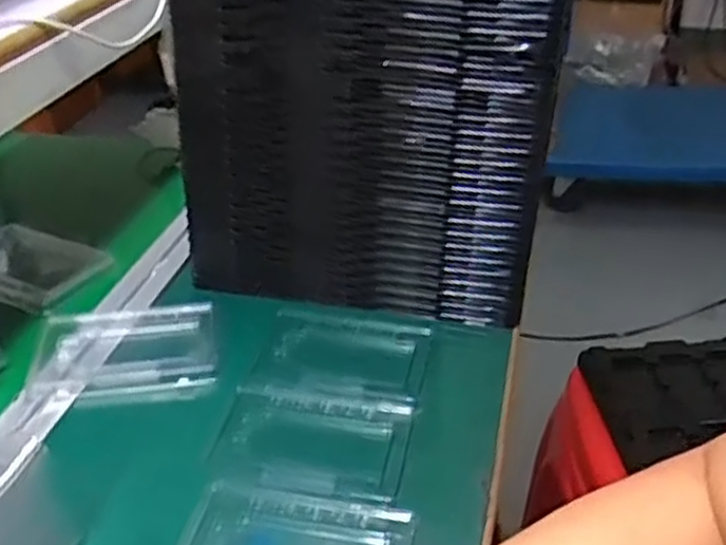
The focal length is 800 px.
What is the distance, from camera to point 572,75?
251.5 centimetres

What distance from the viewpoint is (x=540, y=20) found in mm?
507

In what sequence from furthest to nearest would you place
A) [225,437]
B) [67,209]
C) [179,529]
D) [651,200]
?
[651,200] → [67,209] → [225,437] → [179,529]

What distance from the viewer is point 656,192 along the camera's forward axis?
7.237ft

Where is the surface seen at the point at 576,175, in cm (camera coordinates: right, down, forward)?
(56.3, -25.5, 209.2)

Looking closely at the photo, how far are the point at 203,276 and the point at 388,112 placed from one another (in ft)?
0.734

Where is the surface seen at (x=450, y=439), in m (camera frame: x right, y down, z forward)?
(0.059, 0.112, 0.536)

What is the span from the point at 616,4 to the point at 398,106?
235.8 centimetres

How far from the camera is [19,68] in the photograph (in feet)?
1.822

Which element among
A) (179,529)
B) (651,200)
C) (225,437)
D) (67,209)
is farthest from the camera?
(651,200)

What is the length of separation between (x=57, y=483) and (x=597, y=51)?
2319 mm

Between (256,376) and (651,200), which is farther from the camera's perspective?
(651,200)

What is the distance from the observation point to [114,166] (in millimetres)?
962

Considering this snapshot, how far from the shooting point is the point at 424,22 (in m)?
0.530

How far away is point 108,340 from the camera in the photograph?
63.2cm

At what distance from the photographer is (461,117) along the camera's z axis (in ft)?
1.823

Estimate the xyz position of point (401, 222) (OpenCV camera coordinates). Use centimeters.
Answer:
(3.0, -3.8, 61.1)

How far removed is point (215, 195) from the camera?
0.642m

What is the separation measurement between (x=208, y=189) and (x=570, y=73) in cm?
210.7

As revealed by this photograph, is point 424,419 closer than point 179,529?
No

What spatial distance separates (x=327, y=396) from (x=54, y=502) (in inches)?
7.28

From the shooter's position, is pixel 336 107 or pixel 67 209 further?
pixel 67 209

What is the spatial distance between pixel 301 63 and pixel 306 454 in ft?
0.887
